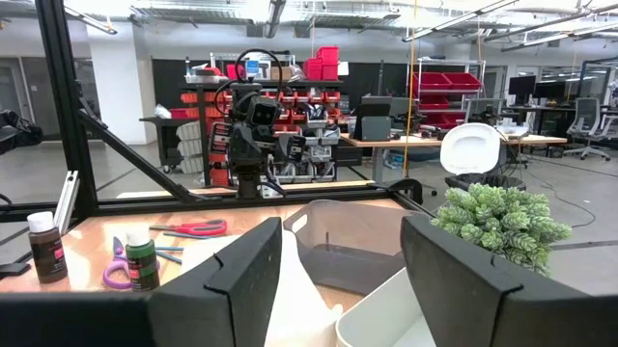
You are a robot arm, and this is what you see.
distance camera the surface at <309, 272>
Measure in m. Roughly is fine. ~0.5 m
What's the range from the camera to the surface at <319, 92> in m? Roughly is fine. ~2.2 m
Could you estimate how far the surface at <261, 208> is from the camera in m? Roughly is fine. ~0.7 m
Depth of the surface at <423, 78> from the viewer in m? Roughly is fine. ~4.5 m
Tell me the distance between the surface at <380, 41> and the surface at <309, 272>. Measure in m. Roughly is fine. ~5.1 m
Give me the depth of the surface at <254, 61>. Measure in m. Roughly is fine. ~2.1 m
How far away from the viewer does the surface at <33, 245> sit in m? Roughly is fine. ~0.4 m
